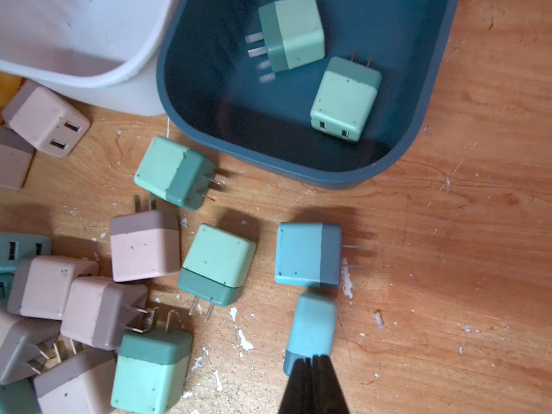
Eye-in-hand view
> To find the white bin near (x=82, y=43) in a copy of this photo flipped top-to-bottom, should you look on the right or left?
left
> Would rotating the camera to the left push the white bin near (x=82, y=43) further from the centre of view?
no
